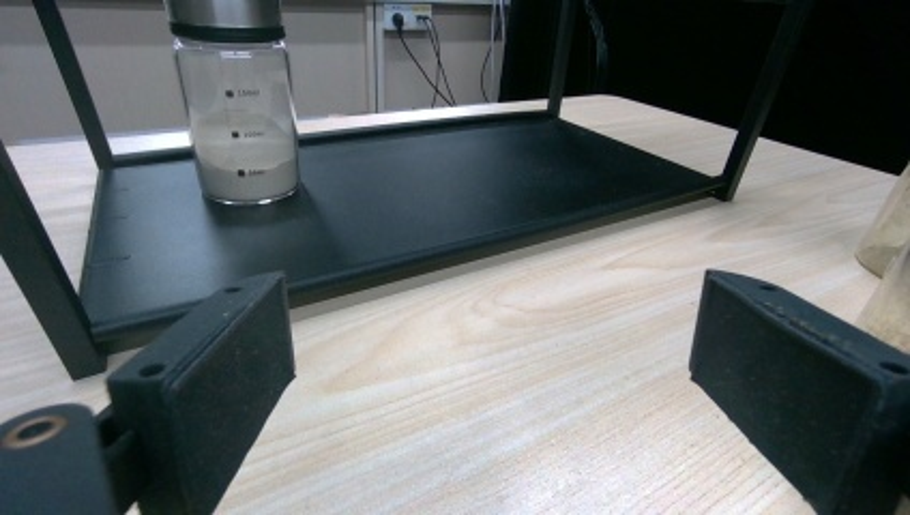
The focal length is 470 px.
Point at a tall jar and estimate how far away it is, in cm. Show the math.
Location: (228, 31)
Endpoints: (185, 106), (290, 92)
Apparent span = sqrt((290 - 185)**2 + (106 - 92)**2) = 106 px
Real span ~ 5.4 cm
Depth = focal length * real span / apparent span = 470 * 5.4 / 106 = 23.9 cm
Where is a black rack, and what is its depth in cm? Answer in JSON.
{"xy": [522, 179], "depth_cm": 33.3}
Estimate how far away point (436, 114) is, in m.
0.506
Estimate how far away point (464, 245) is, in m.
0.238
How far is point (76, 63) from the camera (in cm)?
27.1
